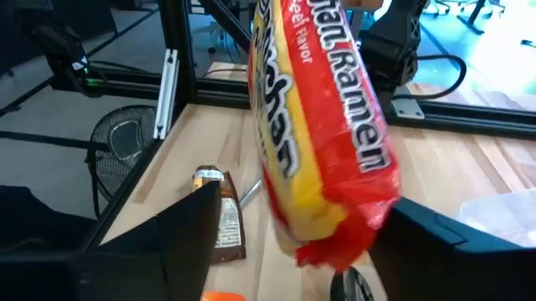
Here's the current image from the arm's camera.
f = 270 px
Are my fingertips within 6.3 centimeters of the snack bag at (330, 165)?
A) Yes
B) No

A

